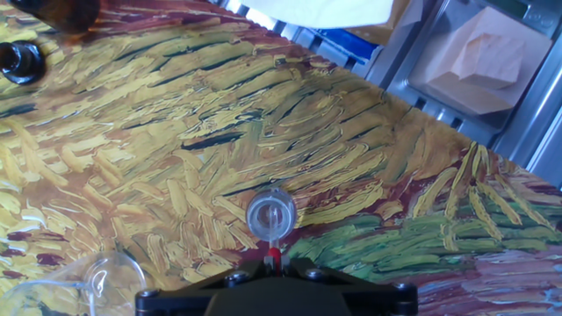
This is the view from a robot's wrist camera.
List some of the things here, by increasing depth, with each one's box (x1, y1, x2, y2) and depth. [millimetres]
- wooden block: [458, 33, 525, 90]; 284 mm
- small clear glass vial: [246, 189, 297, 248]; 334 mm
- wooden block: [410, 7, 551, 115]; 341 mm
- amber glass bottle: [0, 41, 46, 85]; 387 mm

